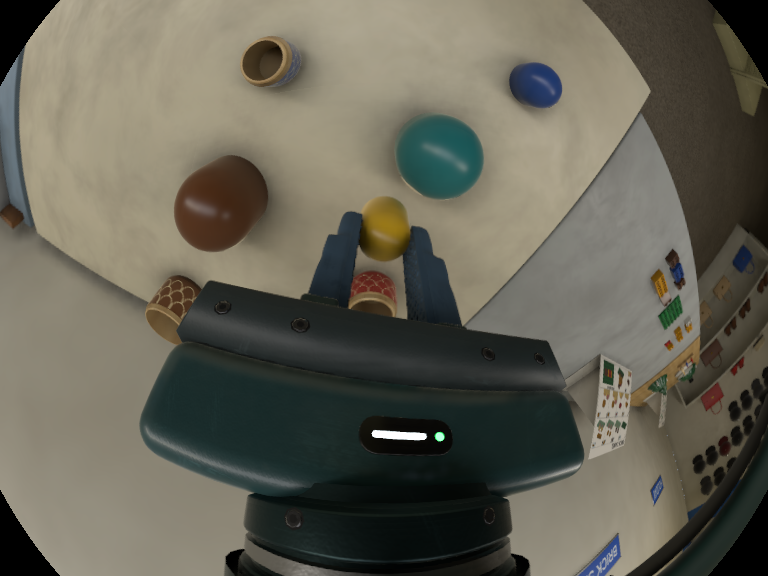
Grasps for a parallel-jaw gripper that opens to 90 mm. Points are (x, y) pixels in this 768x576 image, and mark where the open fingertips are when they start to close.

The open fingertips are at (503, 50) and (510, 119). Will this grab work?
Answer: No

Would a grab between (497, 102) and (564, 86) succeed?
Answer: Yes

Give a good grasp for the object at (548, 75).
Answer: [[525, 51], [533, 118]]

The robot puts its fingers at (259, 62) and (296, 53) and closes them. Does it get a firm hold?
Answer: No

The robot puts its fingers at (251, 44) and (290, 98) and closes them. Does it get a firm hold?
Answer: Yes

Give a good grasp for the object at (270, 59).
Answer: [[265, 98], [292, 30]]

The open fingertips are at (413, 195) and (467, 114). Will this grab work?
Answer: Yes

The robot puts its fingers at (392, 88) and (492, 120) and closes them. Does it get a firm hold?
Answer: No

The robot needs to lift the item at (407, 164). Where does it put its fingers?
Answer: [[396, 189], [482, 122]]

